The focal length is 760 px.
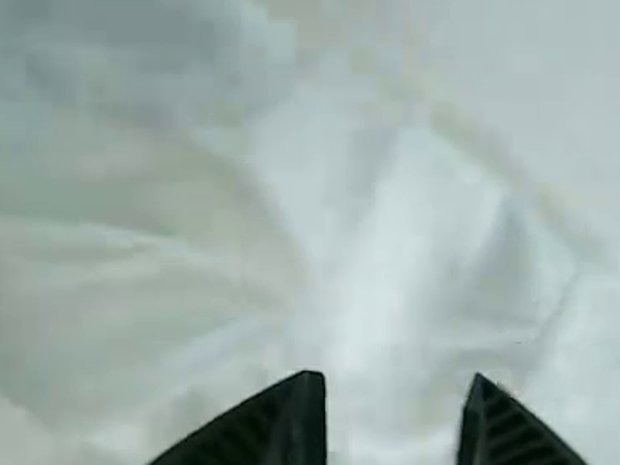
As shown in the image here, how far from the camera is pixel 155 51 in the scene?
18.8 centimetres

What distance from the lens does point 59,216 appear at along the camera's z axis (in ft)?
0.635

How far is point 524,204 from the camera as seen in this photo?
0.643 ft

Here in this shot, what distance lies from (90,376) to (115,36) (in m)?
0.085

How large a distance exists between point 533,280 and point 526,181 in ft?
0.088

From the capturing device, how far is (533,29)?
7.47 inches

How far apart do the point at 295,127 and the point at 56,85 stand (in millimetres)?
57

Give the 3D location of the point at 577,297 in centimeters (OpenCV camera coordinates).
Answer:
(7.2, 1.7, 20.0)

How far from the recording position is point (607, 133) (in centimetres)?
19.4

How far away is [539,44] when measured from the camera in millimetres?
190

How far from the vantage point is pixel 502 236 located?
19.7 centimetres

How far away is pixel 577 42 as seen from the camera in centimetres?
19.0

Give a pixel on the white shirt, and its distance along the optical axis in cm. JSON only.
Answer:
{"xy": [393, 256], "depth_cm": 19.7}

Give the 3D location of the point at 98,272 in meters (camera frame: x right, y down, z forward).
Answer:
(-0.053, 0.010, 0.196)

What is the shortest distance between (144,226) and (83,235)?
0.049 feet
